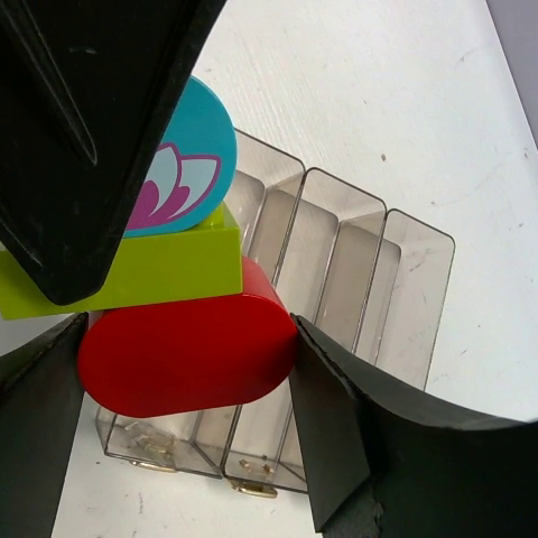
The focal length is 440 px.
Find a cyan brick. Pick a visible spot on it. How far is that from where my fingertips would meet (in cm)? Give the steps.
Where the fingertips would meet: at (190, 324), depth ≈ 14.9 cm
Cyan brick: at (186, 168), depth ≈ 10.1 cm
Forward = object depth - fingertip depth = 10.1 - 14.9 = -4.8 cm
Right of the fingertips ≈ 0.1 cm
Down from the fingertips ≈ -4.1 cm
Total distance = √(forward² + right² + down²) = √((-4.8)² + 0.1² + (-4.1)²) = 6.3 cm
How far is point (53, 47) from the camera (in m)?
0.070
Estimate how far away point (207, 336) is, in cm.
12.3
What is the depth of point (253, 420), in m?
0.363
